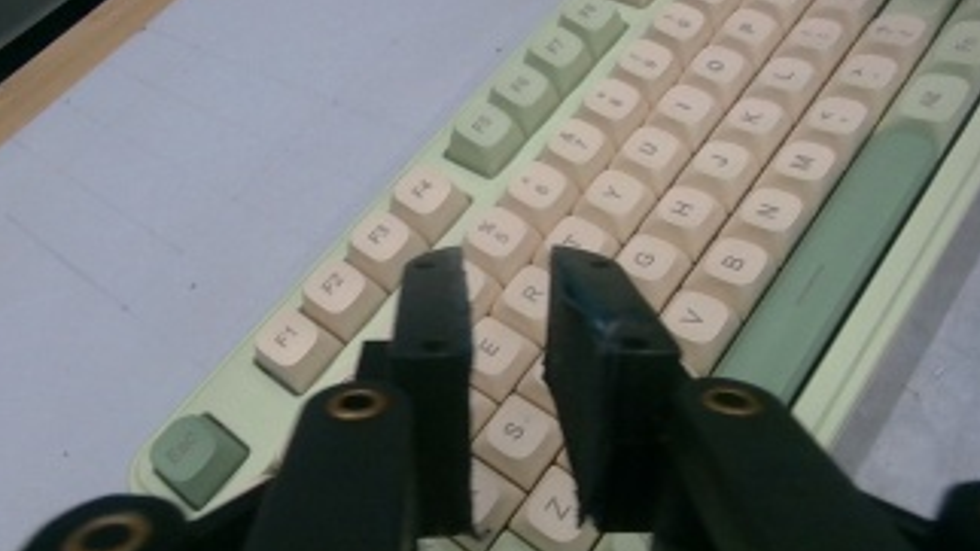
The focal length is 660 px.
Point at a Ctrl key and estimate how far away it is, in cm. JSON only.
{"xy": [196, 452], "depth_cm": 16.3}
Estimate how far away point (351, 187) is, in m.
0.254
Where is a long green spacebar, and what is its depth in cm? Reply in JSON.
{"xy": [792, 324], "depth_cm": 15.5}
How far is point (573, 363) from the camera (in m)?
0.096
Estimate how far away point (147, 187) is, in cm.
28.3
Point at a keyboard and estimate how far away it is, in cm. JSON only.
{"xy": [744, 135], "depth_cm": 18.4}
